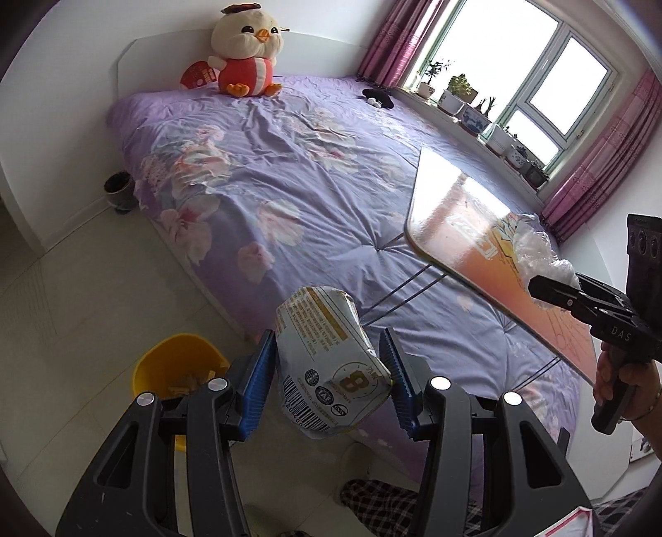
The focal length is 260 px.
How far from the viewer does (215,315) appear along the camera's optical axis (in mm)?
850

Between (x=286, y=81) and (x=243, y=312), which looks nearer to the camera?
(x=243, y=312)

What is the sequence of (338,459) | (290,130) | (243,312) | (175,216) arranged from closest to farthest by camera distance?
(243,312) < (175,216) < (338,459) < (290,130)

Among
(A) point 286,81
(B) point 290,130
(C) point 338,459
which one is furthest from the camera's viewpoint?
(A) point 286,81

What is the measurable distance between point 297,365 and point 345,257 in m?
0.457

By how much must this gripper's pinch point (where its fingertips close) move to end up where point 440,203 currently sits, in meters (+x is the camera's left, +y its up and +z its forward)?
(-0.155, 0.131, 0.191)

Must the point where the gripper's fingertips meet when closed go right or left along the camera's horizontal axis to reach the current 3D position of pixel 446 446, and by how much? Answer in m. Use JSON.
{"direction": "right", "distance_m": 0.030}

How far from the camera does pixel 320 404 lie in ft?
0.273

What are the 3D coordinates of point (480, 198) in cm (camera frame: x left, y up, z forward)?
(-30.0, 14.8, 42.9)

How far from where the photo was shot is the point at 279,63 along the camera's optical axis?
1060mm

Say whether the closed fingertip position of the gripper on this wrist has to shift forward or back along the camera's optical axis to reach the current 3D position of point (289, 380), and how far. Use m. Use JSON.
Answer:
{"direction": "back", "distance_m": 0.039}

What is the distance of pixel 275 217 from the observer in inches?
20.72

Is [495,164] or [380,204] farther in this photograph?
[495,164]

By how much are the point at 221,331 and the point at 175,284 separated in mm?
267

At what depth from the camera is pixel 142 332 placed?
0.709 meters

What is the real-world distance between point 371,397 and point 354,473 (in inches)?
33.50

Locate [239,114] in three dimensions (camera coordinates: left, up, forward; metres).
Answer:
(0.320, 0.561, 0.736)

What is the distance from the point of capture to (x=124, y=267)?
2.615 ft

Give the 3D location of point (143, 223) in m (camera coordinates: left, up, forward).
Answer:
(0.857, 0.224, 0.926)

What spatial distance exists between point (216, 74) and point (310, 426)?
1384 millimetres

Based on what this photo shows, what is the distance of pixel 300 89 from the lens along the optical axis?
1101mm

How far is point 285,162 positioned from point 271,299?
0.432 m

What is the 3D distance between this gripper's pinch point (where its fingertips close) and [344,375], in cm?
4.8

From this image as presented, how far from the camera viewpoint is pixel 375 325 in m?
0.477

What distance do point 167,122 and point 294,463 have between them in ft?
3.809

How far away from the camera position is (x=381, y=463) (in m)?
0.696
